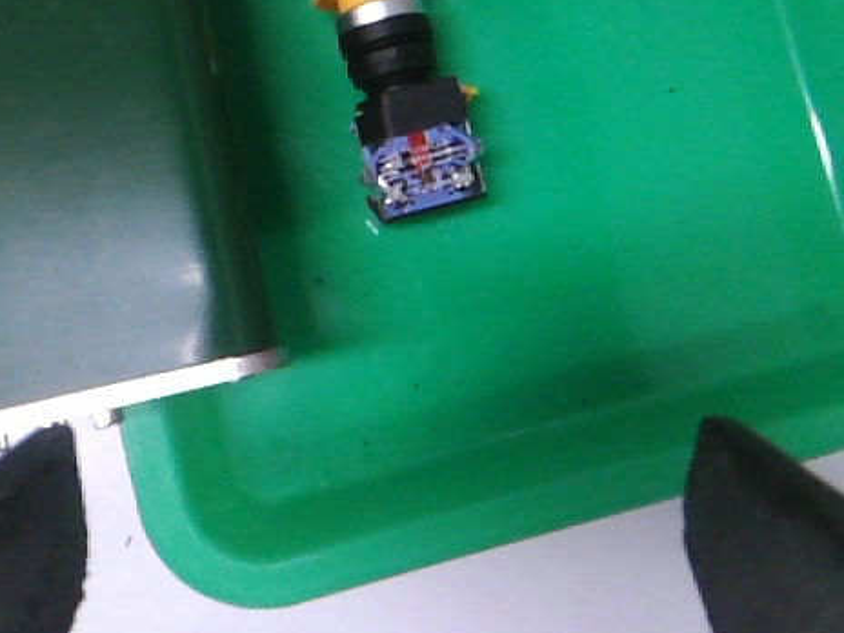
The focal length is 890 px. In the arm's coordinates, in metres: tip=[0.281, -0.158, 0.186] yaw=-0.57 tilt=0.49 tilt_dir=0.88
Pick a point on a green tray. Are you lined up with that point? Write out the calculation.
Green tray: at (666, 195)
Where the gripper would land: (374, 415)
Gap right in the image ≈ 0.098 m
Gap up in the image ≈ 0.069 m
Image right, in the arm's axes = (cos(yaw), sin(yaw)) = (cos(-0.57), sin(-0.57)) = (0.842, -0.540)
Image up, in the arm's axes = (-sin(yaw), cos(yaw)) = (0.540, 0.842)
Move = gap right × image right + gap up × image up = 0.098 × (0.842, -0.540) + 0.069 × (0.540, 0.842) = (0.120, 0.005) m
Target = tip + move = (0.281, -0.158) + (0.120, 0.005) = (0.401, -0.153) m
Length of the move = √(0.120² + 0.005²) = 0.120 m
Lined up (within 0.02 m)? 0.120 ≥ 0.02, so no
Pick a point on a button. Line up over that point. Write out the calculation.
Button: at (402, 77)
Where the gripper would land: (374, 415)
Gap right in the image ≈ 0.010 m
Gap up in the image ≈ 0.101 m
Image right, in the arm's axes = (cos(yaw), sin(yaw)) = (cos(-0.57), sin(-0.57)) = (0.842, -0.540)
Image up, in the arm's axes = (-sin(yaw), cos(yaw)) = (0.540, 0.842)
Move = gap right × image right + gap up × image up = 0.010 × (0.842, -0.540) + 0.101 × (0.540, 0.842) = (0.063, 0.080) m
Target = tip + move = (0.281, -0.158) + (0.063, 0.080) = (0.344, -0.078) m
Length of the move = √(0.063² + 0.080²) = 0.102 m
Lined up before moving (within 0.02 m)? 0.102 ≥ 0.02, so no
